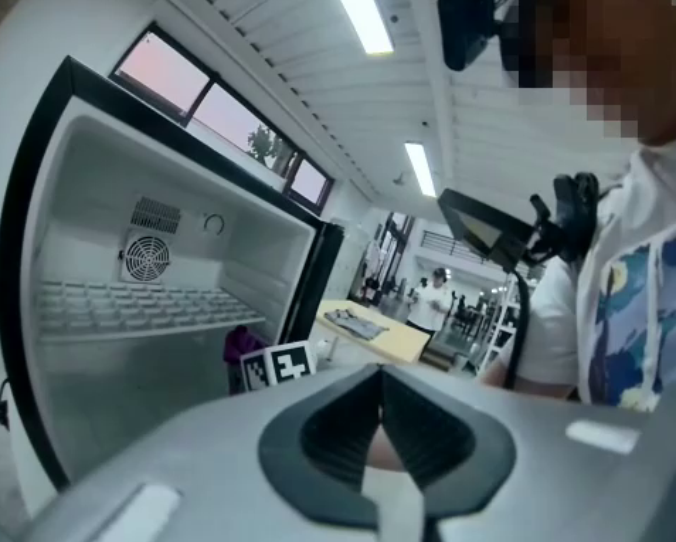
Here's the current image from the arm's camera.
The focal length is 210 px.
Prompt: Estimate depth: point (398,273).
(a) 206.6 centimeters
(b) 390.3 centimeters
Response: b

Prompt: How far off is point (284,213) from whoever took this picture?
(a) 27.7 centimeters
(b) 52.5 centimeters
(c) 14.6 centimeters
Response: a

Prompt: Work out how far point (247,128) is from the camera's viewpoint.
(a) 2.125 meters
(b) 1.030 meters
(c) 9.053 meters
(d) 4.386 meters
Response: a

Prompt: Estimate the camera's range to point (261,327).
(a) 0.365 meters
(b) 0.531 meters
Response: a

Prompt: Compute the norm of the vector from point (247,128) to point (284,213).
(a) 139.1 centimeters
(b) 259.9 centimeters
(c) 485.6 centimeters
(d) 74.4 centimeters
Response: b

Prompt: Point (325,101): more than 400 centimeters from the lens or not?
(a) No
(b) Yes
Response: a

